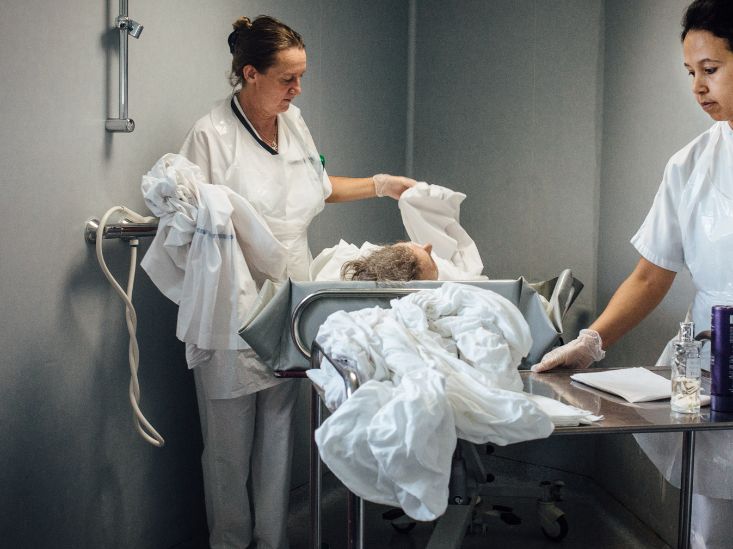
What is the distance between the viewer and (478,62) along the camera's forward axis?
133 inches

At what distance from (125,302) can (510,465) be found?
194cm

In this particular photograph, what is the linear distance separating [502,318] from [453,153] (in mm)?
2167

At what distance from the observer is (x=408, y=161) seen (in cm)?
364

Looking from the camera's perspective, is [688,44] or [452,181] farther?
[452,181]

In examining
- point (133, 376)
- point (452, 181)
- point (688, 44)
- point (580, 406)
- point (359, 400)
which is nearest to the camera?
point (359, 400)

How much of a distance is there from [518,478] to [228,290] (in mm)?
1844

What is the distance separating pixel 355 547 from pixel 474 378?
13.2 inches

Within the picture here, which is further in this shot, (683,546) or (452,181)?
(452,181)

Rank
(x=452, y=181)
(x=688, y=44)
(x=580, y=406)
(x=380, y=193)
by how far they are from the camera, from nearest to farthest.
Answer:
1. (x=580, y=406)
2. (x=688, y=44)
3. (x=380, y=193)
4. (x=452, y=181)

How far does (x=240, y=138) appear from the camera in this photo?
228 centimetres

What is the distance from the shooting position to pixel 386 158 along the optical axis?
3.50 metres

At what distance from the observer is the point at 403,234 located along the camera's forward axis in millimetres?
3669

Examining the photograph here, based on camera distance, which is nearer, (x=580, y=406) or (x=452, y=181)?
(x=580, y=406)

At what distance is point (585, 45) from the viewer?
310 centimetres

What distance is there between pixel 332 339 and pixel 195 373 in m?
1.08

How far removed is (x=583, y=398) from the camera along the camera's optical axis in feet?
4.72

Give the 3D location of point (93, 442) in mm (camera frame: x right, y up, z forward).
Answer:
(-768, -477, 2185)

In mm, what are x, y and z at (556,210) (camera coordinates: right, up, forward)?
(831, 280, 3211)

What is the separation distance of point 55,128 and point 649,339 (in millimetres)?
2046

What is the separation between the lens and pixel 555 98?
318 centimetres

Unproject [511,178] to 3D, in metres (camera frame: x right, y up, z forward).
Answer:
(0.66, 0.43, 3.33)

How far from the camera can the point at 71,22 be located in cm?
204
